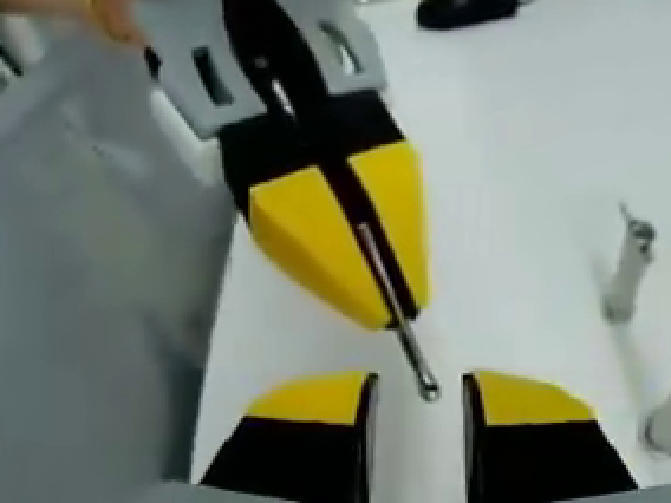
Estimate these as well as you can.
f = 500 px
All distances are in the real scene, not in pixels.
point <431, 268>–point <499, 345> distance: 6.2 cm.
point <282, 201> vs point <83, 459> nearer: Point <282, 201>.
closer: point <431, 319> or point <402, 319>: Point <402, 319>.
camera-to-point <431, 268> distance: 27.6 cm.
